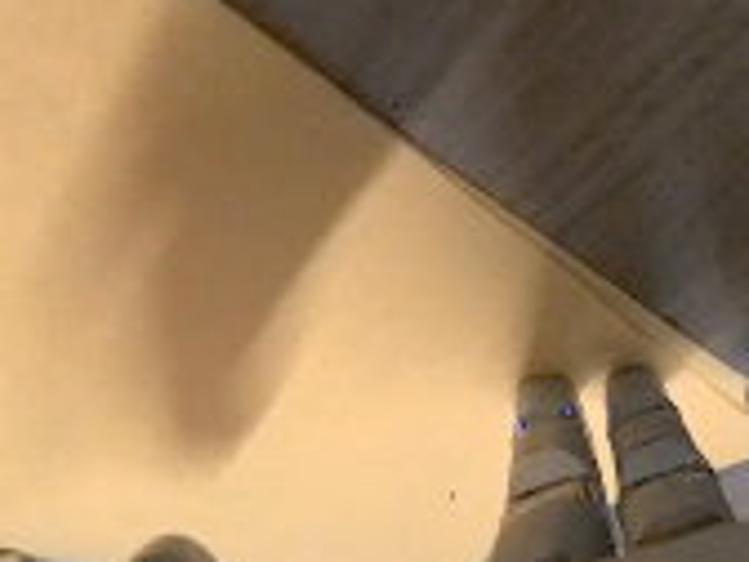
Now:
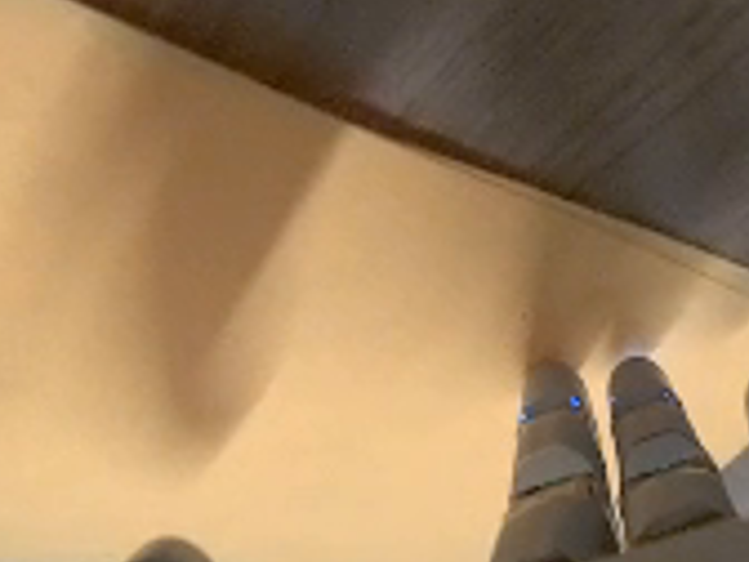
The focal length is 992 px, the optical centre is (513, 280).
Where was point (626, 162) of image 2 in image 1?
[590, 224]
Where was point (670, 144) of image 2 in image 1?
[637, 206]
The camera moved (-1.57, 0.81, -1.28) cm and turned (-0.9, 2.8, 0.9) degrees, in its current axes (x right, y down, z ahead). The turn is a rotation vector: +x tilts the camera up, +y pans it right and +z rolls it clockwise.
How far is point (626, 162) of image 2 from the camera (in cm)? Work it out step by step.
In image 1: (590, 224)
Lens distortion: small, but non-square pixels can throw off triangulation
Depth ≈ 17.7 cm
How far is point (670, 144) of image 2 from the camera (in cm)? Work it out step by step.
In image 1: (637, 206)
Lens distortion: small, but non-square pixels can throw off triangulation
Depth ≈ 17.4 cm
